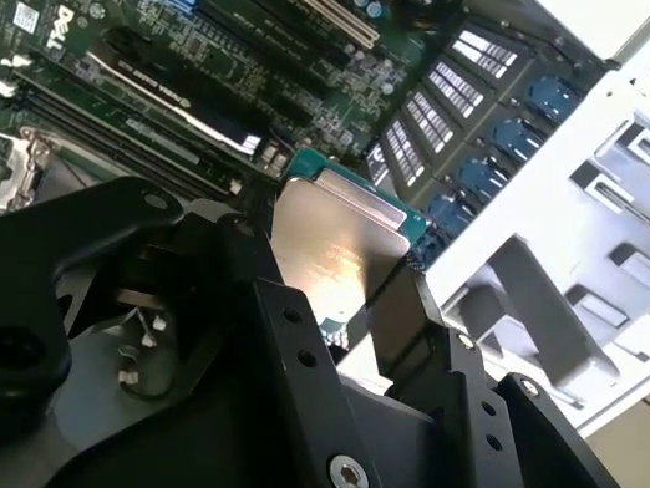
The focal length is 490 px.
[request] Give me the range from the camera to the spot at (466, 74).
[reply] 24.6cm
[request] Now find how far the spot at (103, 192) is from the spot at (101, 158).
[reply] 25.2cm
[request] The spot at (23, 4) or the spot at (167, 255): which one is farther away from the camera?
[reply] The spot at (23, 4)
[request] Which of the spot at (314, 433) and the spot at (103, 192) is at the front, depth-wise?
[reply] The spot at (314, 433)
[request] How far back from the lens is the spot at (101, 158)?
[reply] 32.4cm
[request] Say the depth of the spot at (188, 116).
[reply] 24.3cm
[request] How far apart, point to point, are the spot at (314, 433) and the spot at (167, 255)?
[reply] 5.4cm
[request] For the log: distance between the spot at (466, 74) and the spot at (23, 4)?
[reply] 25.0cm
